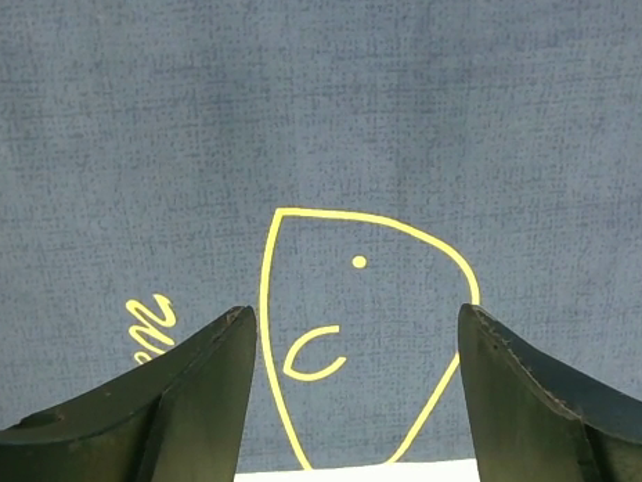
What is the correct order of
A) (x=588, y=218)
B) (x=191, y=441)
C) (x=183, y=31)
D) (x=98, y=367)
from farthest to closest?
1. (x=98, y=367)
2. (x=588, y=218)
3. (x=183, y=31)
4. (x=191, y=441)

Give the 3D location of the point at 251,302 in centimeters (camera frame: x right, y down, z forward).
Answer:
(-3.5, 3.1, 27.6)

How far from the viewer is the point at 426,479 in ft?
1.018

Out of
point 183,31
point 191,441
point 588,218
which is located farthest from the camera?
point 588,218

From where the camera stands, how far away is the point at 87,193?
0.851 ft

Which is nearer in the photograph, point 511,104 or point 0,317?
point 511,104

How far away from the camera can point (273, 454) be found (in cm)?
30.1

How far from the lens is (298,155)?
25.5cm

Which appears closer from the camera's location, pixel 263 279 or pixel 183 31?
pixel 183 31

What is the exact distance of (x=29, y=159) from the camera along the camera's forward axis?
0.255 meters

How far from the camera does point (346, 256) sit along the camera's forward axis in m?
0.269

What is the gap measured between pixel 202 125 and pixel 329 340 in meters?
0.124

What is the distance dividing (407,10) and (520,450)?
200mm

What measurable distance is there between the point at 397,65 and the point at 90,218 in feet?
0.527

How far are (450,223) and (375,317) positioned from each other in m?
0.062

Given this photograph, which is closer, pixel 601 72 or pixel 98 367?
pixel 601 72

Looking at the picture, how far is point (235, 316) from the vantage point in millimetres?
137

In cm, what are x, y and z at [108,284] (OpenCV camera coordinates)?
(-10.5, 2.2, 27.4)

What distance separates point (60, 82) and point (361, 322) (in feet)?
0.591

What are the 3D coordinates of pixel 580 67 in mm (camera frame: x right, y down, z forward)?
(119, -80, 242)

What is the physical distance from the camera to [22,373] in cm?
28.7

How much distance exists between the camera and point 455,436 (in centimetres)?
29.8

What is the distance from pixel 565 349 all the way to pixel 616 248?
60 mm
